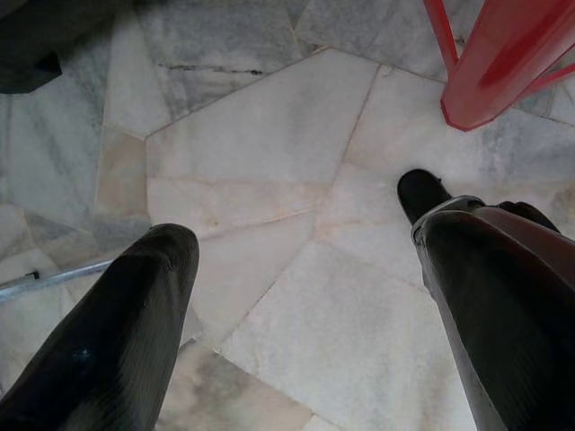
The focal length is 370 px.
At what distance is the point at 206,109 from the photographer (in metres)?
0.68

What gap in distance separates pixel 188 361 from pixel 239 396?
0.436ft

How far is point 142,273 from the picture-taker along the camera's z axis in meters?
0.07

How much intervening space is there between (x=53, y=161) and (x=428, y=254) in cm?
95.1

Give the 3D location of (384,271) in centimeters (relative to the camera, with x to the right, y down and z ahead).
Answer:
(16.5, 9.4, 62.3)

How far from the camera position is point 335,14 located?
1.955ft

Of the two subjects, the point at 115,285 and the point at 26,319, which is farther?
the point at 26,319

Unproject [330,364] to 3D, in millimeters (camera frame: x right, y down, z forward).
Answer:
(76, 274, 673)

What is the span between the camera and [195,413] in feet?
2.59

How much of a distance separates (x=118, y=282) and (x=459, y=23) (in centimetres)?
64.4

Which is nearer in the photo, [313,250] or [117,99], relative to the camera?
[313,250]

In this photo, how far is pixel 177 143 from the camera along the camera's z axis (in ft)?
2.34

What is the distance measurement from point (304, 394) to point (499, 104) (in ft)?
1.94

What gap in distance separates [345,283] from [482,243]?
0.58 m

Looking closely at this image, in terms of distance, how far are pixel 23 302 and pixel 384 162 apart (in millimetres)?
970

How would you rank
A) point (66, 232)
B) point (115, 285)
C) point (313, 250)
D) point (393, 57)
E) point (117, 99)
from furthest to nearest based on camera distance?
point (66, 232), point (117, 99), point (313, 250), point (393, 57), point (115, 285)

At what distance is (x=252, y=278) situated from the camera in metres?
0.70

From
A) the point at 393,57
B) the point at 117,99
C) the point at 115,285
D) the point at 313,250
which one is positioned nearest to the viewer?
the point at 115,285

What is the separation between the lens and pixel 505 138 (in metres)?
0.56

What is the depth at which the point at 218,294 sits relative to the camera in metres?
0.73

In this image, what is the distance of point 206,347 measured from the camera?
0.75m

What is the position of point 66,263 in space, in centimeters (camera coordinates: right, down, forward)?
(-53.7, 11.2, 86.6)
